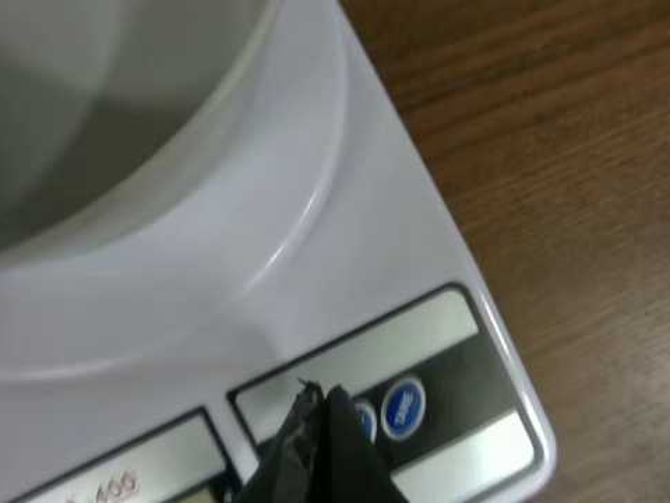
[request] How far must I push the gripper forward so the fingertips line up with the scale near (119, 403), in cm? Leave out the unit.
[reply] 1.4
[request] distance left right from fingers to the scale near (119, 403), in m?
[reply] left: 0.052
